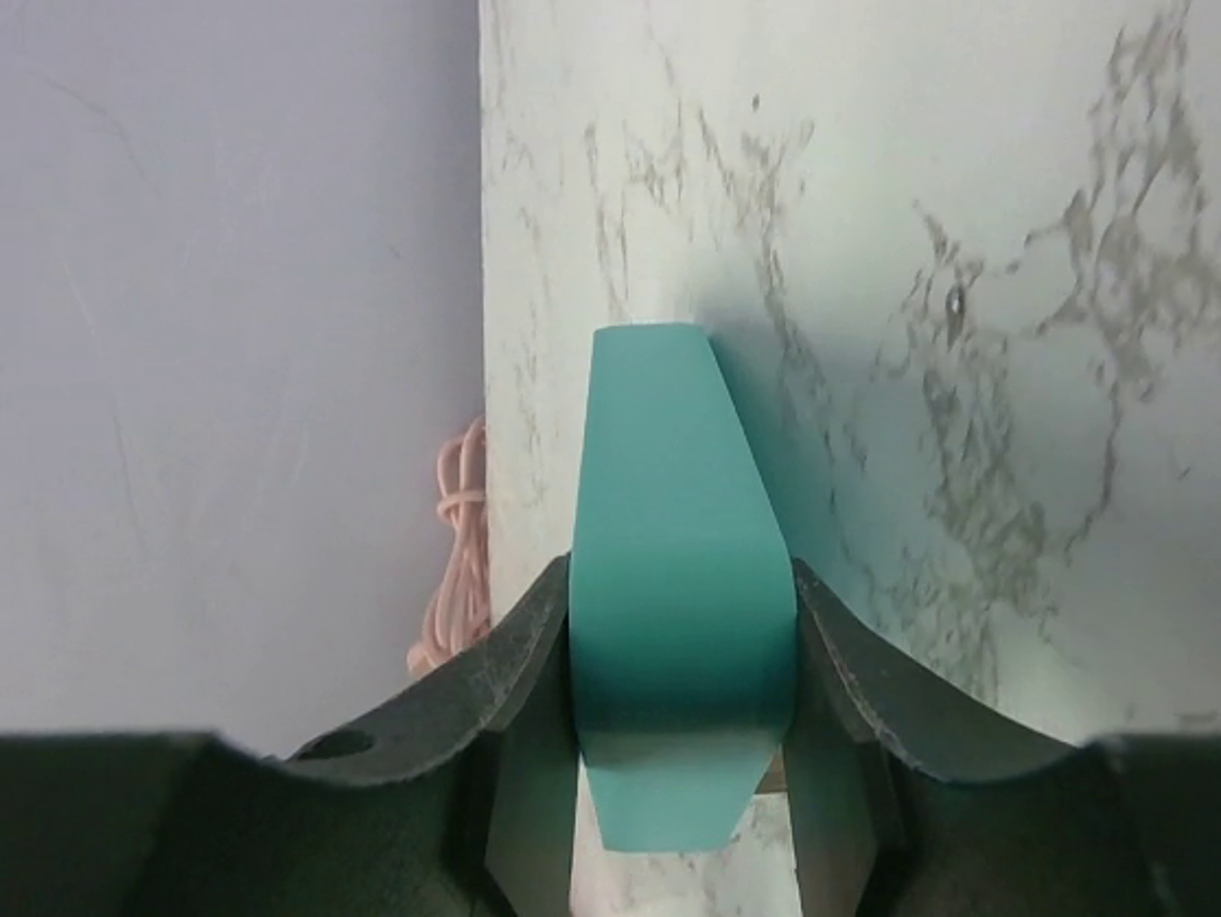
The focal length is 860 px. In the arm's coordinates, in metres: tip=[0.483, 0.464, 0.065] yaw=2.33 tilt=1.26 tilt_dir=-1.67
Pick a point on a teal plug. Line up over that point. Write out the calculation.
Teal plug: pixel (668, 519)
Where the gripper would land: (909, 550)
Gap right in the image ≈ 0.018 m (as if seen from straight overhead; perspective puts the point's pixel left of the landing spot)
Gap up in the image ≈ 0.013 m
Image right, in the arm's axes = (cos(yaw), sin(yaw)) = (cos(2.33), sin(2.33)) = (-0.688, 0.725)
Image up, in the arm's axes = (-sin(yaw), cos(yaw)) = (-0.725, -0.688)
Move = gap right · image right + gap up · image up = 0.018 · (-0.688, 0.725) + 0.013 · (-0.725, -0.688) = (-0.022, 0.004) m
Goal = tip + move = (0.483, 0.464) + (-0.022, 0.004) = (0.461, 0.468) m
Distance to move = √((-0.022)² + 0.004²) = 0.022 m
Lined up before moving (within 0.02 m)? 0.022 ≥ 0.02, so no
